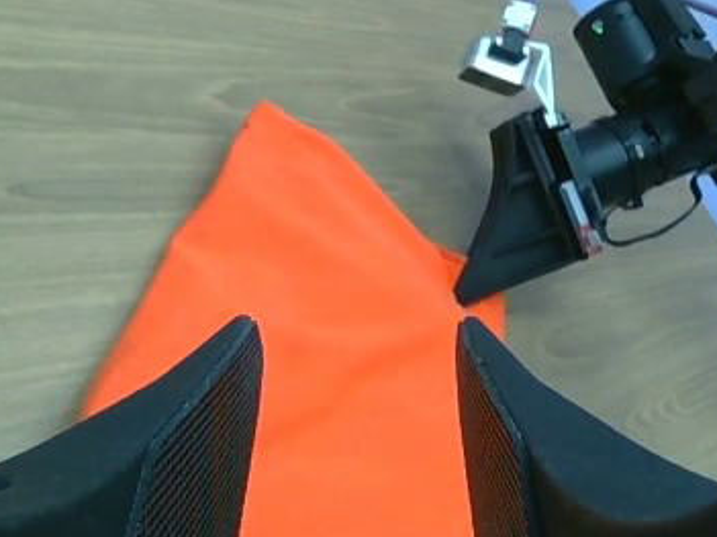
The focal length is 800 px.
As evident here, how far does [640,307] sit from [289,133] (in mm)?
338

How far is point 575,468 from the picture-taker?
7.9 cm

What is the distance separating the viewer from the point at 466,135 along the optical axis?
0.65 metres

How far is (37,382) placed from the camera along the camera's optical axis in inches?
13.75

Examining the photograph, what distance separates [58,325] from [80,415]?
0.04 meters

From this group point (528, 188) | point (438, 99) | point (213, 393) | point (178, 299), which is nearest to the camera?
point (213, 393)

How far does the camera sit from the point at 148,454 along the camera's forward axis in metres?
0.09

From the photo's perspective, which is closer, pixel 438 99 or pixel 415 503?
pixel 415 503

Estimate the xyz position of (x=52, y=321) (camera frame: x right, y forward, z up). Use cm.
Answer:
(-13.9, 36.8, -2.4)

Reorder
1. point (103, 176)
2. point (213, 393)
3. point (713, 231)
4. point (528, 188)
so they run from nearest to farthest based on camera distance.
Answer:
point (213, 393), point (103, 176), point (528, 188), point (713, 231)

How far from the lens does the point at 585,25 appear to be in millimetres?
527

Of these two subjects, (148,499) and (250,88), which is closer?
(148,499)

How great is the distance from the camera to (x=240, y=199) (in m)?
0.45

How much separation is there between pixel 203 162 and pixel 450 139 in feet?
0.76

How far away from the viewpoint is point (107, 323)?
0.38 m

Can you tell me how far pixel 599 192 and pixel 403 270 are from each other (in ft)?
0.44

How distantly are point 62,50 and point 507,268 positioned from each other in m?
0.30

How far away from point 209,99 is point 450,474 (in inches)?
10.60

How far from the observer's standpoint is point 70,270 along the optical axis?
387 millimetres

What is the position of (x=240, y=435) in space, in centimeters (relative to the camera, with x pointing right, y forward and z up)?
(-1.8, 12.5, -2.6)

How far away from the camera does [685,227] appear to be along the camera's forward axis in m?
0.78

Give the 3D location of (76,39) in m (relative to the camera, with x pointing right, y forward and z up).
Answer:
(-0.165, 0.467, 0.134)

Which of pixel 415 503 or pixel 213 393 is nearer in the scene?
pixel 213 393
